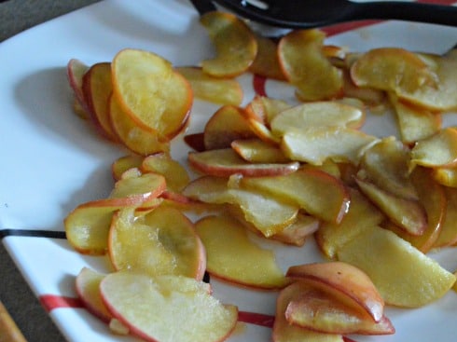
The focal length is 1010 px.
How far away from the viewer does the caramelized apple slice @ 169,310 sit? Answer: 45.3 centimeters
